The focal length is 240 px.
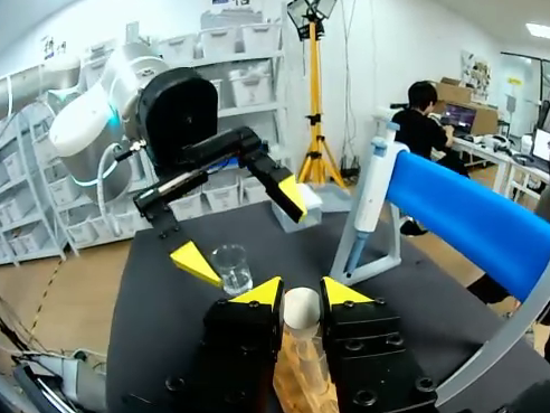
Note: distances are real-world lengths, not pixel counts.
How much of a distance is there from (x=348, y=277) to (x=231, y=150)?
0.256 meters

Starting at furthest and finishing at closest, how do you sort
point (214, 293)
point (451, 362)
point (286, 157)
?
1. point (286, 157)
2. point (214, 293)
3. point (451, 362)

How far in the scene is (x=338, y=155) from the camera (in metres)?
2.620

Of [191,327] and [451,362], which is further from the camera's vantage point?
[191,327]

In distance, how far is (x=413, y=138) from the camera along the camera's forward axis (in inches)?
51.53

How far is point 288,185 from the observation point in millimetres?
207

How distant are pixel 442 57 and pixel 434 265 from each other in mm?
3665

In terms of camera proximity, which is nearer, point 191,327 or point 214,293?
point 191,327

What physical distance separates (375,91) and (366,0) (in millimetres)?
1184

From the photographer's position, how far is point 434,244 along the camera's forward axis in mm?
1494

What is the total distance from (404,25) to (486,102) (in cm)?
268.8

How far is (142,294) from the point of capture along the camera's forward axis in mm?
440

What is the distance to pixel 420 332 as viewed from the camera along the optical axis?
291 millimetres

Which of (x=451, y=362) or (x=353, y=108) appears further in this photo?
(x=353, y=108)

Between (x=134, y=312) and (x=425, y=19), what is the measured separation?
3973mm

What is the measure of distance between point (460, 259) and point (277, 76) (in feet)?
6.905

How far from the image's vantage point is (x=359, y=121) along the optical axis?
249.4 cm

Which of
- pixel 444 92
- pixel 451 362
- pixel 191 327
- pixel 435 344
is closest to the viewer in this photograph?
pixel 451 362

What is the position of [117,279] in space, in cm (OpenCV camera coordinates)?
(-126.2, 58.2, 151.0)

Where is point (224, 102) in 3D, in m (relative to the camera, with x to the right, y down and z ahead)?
(-0.432, -0.835, 1.764)

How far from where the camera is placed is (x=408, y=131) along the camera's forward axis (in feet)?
4.311

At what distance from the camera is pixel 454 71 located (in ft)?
8.043

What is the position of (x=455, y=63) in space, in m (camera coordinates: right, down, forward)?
(2.795, -2.270, 2.390)
